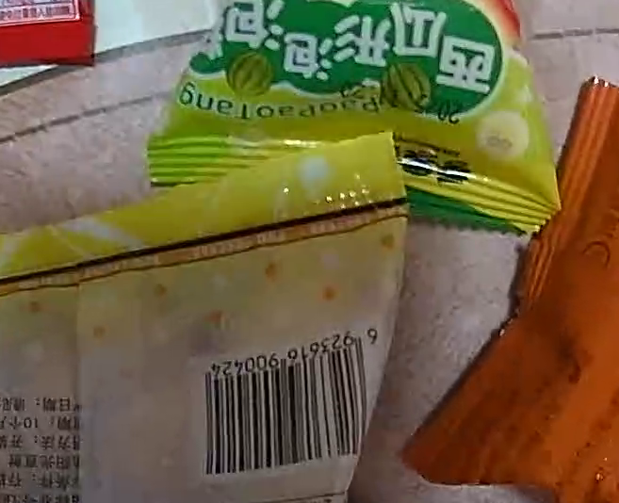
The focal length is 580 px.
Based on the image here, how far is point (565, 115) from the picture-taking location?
100mm

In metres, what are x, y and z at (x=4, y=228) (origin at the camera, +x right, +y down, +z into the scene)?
(-0.054, -0.006, 0.094)

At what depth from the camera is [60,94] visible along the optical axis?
0.093m

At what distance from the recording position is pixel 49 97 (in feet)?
0.305

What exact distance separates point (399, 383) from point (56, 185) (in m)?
0.072

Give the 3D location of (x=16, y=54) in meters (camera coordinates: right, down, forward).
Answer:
(-0.050, -0.038, 0.092)

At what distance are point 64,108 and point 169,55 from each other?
21 millimetres

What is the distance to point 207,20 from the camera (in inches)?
3.61

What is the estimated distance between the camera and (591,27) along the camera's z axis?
0.097 m

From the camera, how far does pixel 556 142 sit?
100 millimetres

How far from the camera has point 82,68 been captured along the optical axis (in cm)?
9.3

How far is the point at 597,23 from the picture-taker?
0.097m
